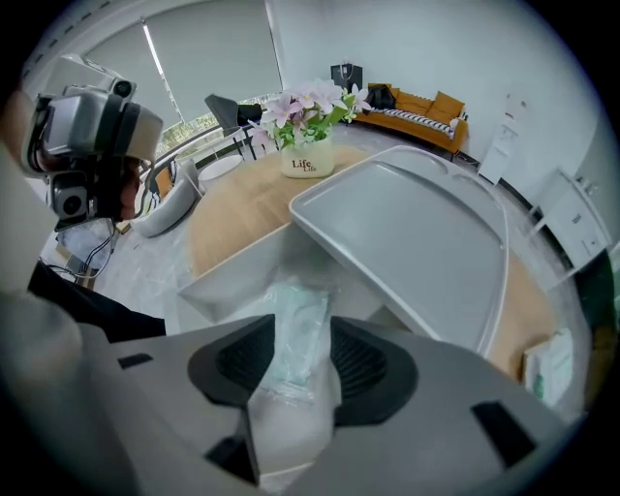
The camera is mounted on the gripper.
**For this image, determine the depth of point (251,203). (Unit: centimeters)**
around 29.8 cm

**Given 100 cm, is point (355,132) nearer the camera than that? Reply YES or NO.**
NO

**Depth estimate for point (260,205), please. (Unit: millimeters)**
around 290 mm

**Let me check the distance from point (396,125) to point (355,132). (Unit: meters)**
around 0.651 m

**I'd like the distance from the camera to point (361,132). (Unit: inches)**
around 72.5 in

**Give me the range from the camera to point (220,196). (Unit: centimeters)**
around 34.4 cm

